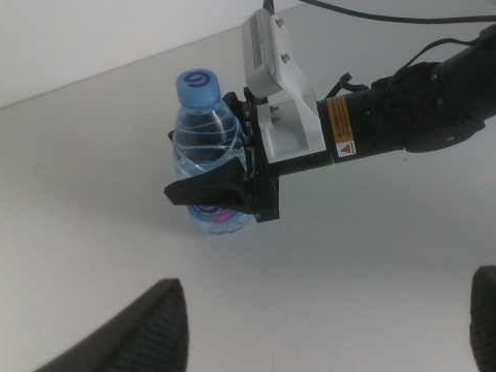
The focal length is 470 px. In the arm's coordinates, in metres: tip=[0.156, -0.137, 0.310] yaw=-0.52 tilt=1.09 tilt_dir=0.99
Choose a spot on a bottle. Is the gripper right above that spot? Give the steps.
Bottle: pixel (209, 134)
Where the gripper would land: below the image
Error right in the image ≈ -0.076 m
Error up in the image ≈ 0.232 m
Image right, in the arm's axes = (cos(yaw), sin(yaw)) = (cos(-0.52), sin(-0.52)) = (0.868, -0.497)
Image up, in the arm's axes = (-sin(yaw), cos(yaw)) = (0.497, 0.868)
Move = error right × image right + error up × image up = -0.076 × (0.868, -0.497) + 0.232 × (0.497, 0.868) = (0.049, 0.239) m
New position = tip + move = (0.156, -0.137) + (0.049, 0.239) = (0.205, 0.102) m
Distance to move = √(0.049² + 0.239²) = 0.244 m
Lined up (within 0.02 m)? 0.244 ≥ 0.02, so no
